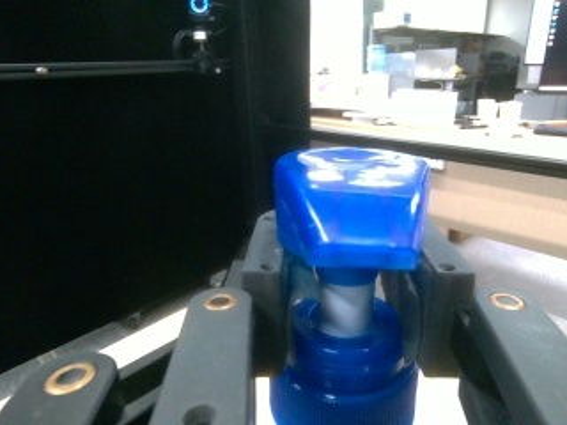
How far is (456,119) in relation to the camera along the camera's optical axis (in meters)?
1.731

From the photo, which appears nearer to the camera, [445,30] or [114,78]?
[114,78]

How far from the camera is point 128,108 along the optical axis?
4.220 feet

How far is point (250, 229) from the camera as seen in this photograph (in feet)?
5.618

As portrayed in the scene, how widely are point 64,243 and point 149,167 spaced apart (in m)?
0.364

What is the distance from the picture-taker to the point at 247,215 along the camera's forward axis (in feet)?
5.574

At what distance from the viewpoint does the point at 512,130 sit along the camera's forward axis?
1.511 meters

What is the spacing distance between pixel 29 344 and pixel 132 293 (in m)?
0.339

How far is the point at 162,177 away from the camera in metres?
1.423

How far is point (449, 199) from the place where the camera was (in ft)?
5.225

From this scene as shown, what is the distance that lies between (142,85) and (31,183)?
17.78 inches

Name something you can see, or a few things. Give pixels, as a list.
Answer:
- blue collar (346,392)
- cap (351,208)

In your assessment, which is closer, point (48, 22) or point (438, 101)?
point (48, 22)

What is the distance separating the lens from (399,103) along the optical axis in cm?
171.8

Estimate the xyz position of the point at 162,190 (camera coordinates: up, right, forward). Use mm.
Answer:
(81, -441, 1435)

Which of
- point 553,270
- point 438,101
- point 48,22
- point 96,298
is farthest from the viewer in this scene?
point 553,270

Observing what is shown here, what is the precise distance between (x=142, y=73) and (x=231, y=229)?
714 mm

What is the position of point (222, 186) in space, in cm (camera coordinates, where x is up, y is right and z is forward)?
(10.6, -24.9, 160.8)
